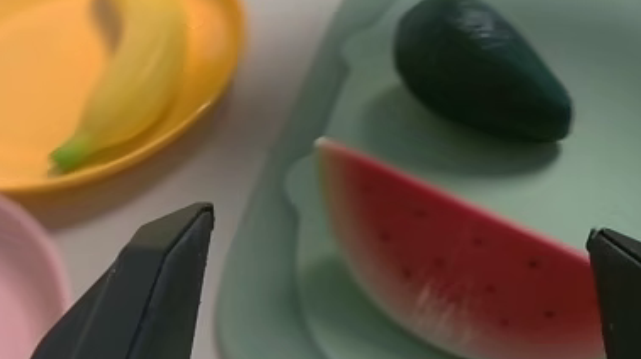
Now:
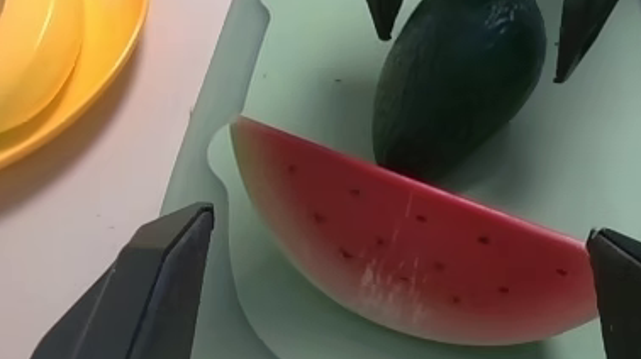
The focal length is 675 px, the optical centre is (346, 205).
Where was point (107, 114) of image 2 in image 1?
[197, 142]
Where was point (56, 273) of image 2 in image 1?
hidden
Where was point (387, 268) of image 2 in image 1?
[443, 288]
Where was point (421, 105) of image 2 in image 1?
moved
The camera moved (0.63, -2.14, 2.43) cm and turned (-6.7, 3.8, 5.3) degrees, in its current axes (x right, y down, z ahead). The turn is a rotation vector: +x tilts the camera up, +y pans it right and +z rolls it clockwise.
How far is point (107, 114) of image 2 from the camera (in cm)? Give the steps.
Match in image 1: (197, 142)
Lens distortion: small
Without the rotation = (197, 142) rotated by (6.7, -3.8, -5.3) degrees = (137, 76)
Disparity in y = 76 − 114 = -38 px
Pixels from centre = 76 − 205 = -129 px
Depth = (focal length × move down − pixels from centre × move ahead) / disparity = (675 × (-2.14) − (-129) × 2.43) / (-38) = (-1444.5 − (-313.47)) / (-38) = -1131.03 / (-38) = 29.8 cm
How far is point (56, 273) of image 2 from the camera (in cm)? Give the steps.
Match in image 1: hidden, so can't triangulate
Depth ≈ 26.1 cm
